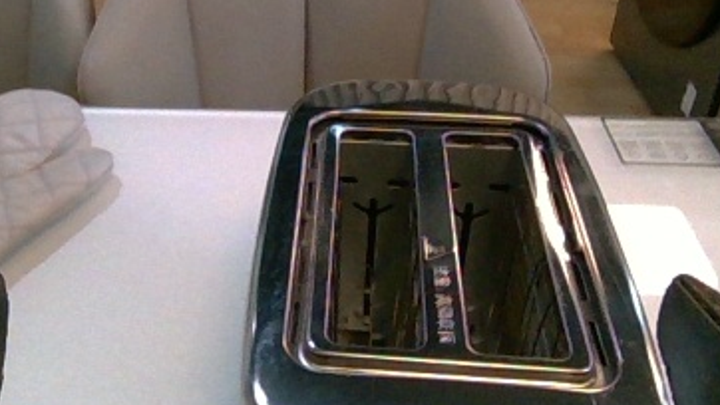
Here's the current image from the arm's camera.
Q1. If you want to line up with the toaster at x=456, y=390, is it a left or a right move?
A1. Right, judging by the image.

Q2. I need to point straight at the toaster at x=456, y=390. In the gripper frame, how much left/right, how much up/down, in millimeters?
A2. Move 57 mm to the right and 145 mm down.

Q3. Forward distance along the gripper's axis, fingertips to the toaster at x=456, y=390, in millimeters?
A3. Approximately 112 mm.

